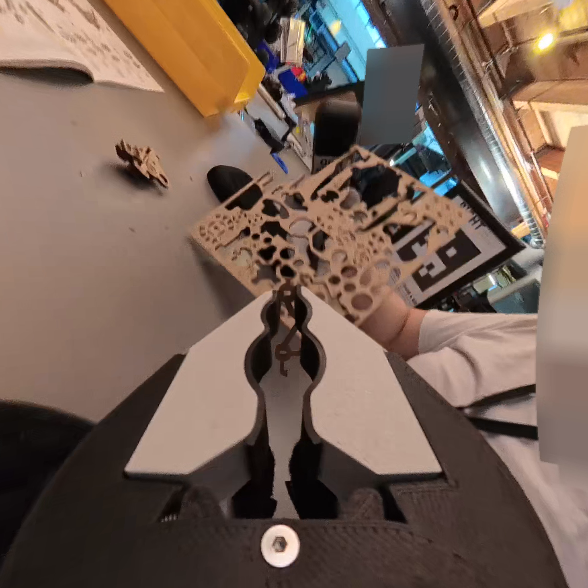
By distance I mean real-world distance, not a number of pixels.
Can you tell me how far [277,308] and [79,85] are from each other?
307mm

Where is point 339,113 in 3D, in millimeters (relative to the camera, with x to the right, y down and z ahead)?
(42, -164, 314)

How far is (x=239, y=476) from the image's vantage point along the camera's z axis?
69 mm

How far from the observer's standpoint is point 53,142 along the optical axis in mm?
226

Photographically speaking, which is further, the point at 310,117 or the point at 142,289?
the point at 310,117

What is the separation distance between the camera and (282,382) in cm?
27.8

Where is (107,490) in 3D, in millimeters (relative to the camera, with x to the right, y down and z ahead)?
(-36, 38, 58)

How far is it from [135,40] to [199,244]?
0.40m

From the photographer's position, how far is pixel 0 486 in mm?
91

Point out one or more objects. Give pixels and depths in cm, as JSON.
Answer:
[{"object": "grey tabletop", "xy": [29, 269], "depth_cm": 15.9}, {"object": "yellow bin", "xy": [171, 14], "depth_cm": 46.4}, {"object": "open instruction booklet", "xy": [9, 14], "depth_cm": 24.5}, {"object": "flat wooden parts sheet", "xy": [326, 239], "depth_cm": 27.3}]

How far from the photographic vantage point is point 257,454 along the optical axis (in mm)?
72

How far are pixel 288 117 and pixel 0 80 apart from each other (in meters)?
1.63

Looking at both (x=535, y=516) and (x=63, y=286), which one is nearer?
(x=535, y=516)

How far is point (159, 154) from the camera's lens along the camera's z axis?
341mm

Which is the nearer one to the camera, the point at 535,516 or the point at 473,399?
the point at 535,516

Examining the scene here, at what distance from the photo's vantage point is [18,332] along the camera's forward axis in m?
0.14

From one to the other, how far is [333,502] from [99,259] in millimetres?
216

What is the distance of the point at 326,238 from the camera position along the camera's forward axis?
0.27 m
